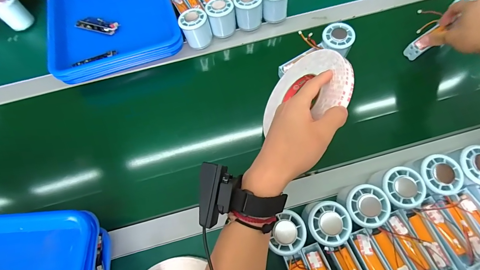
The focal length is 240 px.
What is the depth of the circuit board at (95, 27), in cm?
51.3
